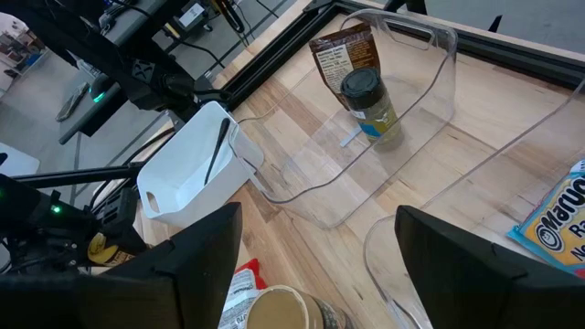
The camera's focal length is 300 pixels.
Which direction, left or right as seen by the camera, moves the packet at pixel column 549, row 233 horizontally farther from the brown pouch at pixel column 344, row 50?
1: right
2: left
Answer:
1
Someone behind the camera is looking at the brown pouch at pixel column 344, row 50. Which way should they turn their head to see the packet at pixel column 549, row 233, right or left?
1: right
2: left
Answer:
1
